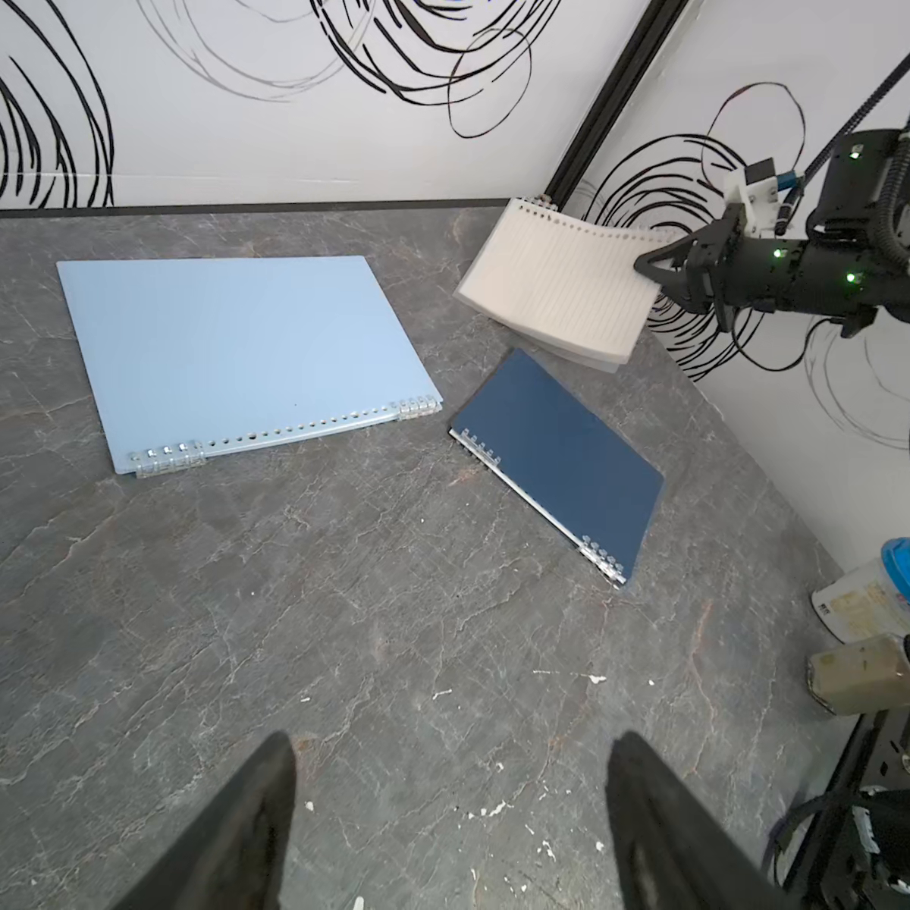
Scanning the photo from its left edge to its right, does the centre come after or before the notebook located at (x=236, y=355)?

after

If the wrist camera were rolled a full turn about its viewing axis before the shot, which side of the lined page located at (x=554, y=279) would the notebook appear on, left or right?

left

